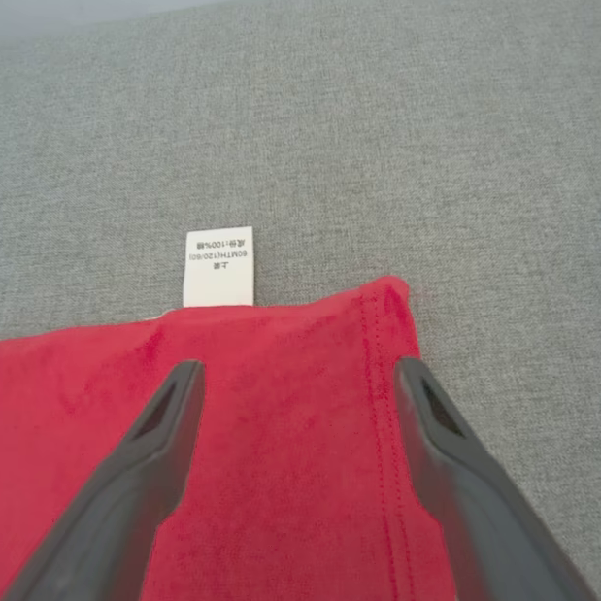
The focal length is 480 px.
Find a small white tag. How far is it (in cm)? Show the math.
Location: (217, 249)
Endpoints: (185, 266), (252, 266)
Size in the image = 252 - 185 = 67 px
True size ~ 2.6 cm
Depth = focal length * true size / size in the image = 480 * 2.6 / 67 = 18.6 cm
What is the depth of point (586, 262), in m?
0.171
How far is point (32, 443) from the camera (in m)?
0.166
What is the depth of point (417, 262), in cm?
17.5
